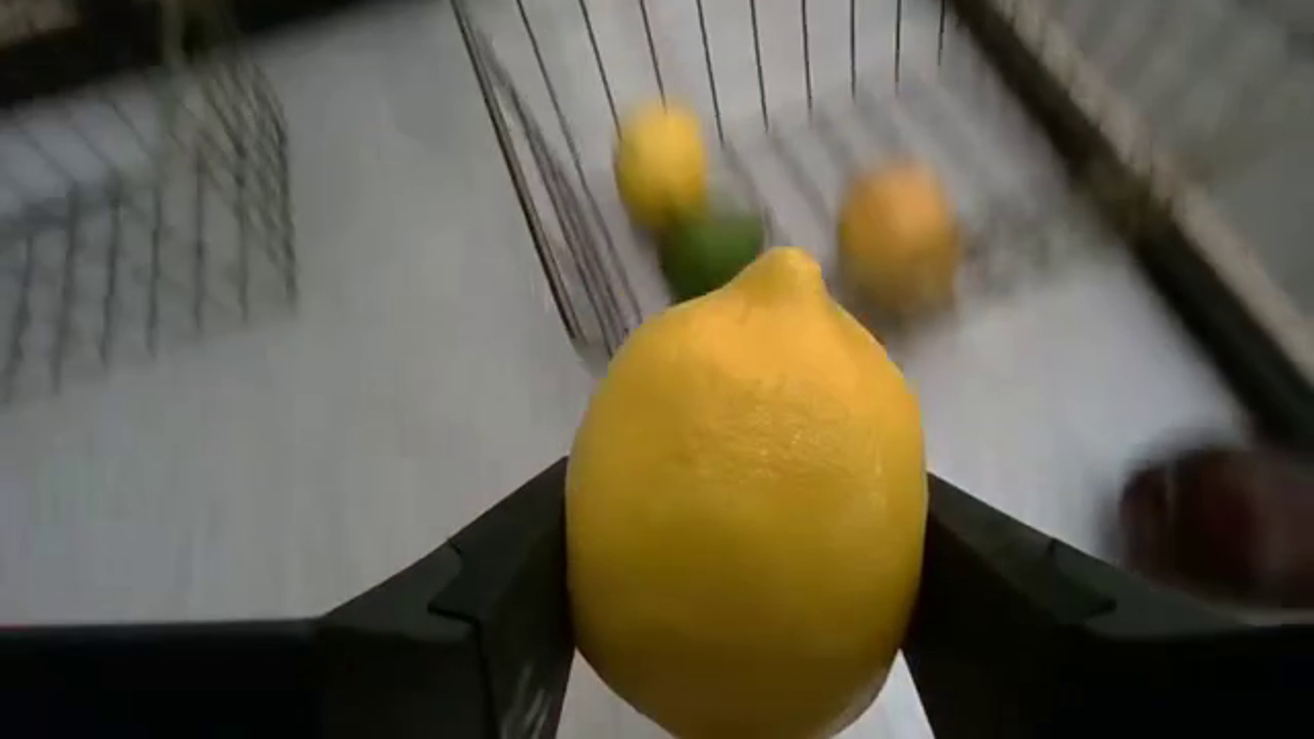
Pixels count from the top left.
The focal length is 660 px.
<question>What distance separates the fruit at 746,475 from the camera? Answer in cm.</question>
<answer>Approx. 7.5 centimeters.</answer>
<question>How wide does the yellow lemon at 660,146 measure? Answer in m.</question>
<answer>Approx. 0.047 meters.</answer>
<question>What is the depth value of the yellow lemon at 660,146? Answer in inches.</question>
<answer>Approx. 13.4 inches.</answer>
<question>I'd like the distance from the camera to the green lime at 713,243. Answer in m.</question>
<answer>Approx. 0.313 meters.</answer>
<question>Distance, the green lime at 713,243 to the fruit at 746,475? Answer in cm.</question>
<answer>Approx. 24.9 centimeters.</answer>
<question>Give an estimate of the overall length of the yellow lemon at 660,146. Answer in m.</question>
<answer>Approx. 0.067 meters.</answer>
